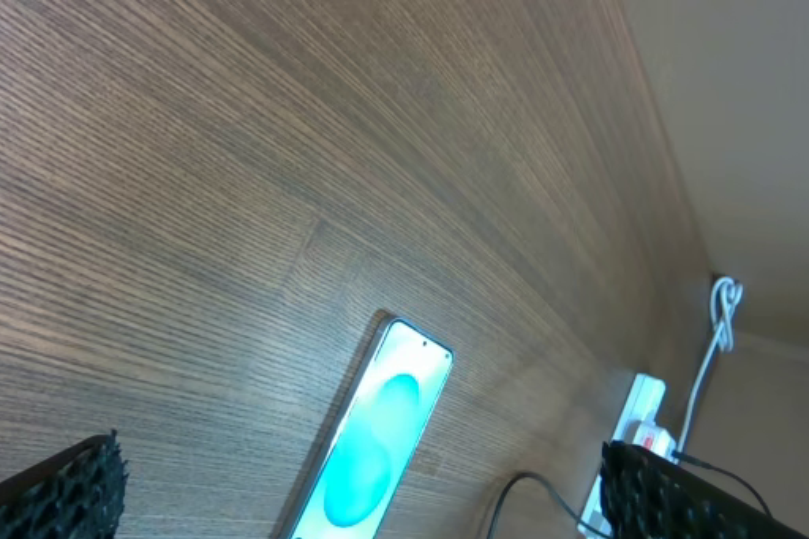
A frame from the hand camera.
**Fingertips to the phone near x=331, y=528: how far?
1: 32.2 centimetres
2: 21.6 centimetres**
2: 21.6 centimetres

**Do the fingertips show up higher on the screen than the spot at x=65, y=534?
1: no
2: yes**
2: yes

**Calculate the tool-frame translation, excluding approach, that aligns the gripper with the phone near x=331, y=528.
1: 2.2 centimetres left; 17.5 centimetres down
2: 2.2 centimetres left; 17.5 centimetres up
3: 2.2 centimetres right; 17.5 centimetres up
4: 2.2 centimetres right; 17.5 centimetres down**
1: 2.2 centimetres left; 17.5 centimetres down

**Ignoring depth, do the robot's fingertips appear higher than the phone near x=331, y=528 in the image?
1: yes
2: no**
1: yes

